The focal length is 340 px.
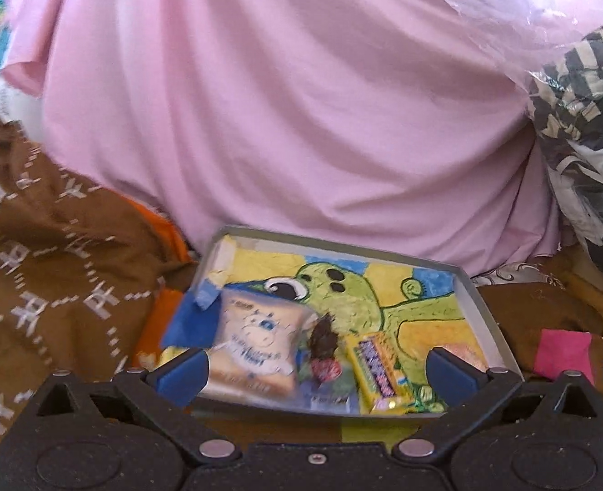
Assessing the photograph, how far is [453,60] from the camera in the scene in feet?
1.383

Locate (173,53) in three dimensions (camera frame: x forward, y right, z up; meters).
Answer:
(0.369, -0.167, 0.252)

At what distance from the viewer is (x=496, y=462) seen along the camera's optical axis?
0.151 feet

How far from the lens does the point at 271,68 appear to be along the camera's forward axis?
1.312 ft

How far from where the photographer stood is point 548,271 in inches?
18.47

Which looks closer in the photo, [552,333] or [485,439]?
[485,439]

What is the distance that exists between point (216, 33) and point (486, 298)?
0.518 metres

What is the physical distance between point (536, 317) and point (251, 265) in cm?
37.3

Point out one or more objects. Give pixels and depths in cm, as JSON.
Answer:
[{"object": "pink packet", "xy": [563, 353], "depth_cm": 28.8}, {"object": "pale bread packet", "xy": [254, 346], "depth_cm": 29.3}, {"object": "big pink sheet", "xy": [268, 114], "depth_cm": 41.9}, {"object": "yellow candy bar", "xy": [375, 364], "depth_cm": 31.5}, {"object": "flat box", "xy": [486, 314], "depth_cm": 38.6}, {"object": "dark snack", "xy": [323, 339], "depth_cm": 33.7}]

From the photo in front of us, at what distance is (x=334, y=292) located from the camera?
42.0cm

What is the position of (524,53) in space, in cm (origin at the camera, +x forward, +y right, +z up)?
(33.0, 29.2, 26.6)

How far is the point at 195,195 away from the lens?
1.407 feet

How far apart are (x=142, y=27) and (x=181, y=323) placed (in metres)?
0.359

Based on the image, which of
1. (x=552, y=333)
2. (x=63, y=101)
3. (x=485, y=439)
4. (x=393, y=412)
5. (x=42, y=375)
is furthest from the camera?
(x=63, y=101)

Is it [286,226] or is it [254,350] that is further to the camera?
[286,226]

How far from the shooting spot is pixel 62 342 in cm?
21.4

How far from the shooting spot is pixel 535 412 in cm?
5.9

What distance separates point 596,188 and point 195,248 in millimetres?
547
